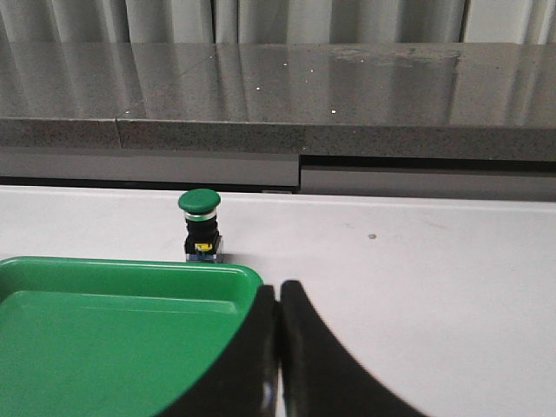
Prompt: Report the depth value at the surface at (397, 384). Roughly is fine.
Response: Estimated at 30 cm.

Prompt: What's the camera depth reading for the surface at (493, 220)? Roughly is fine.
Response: Close to 49 cm.

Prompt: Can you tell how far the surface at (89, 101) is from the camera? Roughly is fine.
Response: About 60 cm.

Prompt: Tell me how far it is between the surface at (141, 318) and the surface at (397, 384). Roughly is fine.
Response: About 21 cm, straight-line.

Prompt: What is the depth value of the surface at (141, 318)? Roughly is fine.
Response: 36 cm, roughly.

